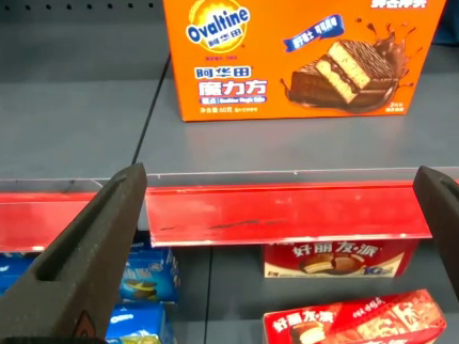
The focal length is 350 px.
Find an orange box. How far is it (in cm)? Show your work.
Location: (298, 53)
Edges: (172, 58), (425, 58)
Apparent span = 425 - 172 = 253 px
Real span ≈ 16.7 cm
Distance from the camera = focal length · real span / apparent span = 350 · 16.7 / 253 = 23.1 cm
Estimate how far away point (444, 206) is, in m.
0.104
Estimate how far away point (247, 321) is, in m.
0.564
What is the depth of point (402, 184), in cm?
21.0
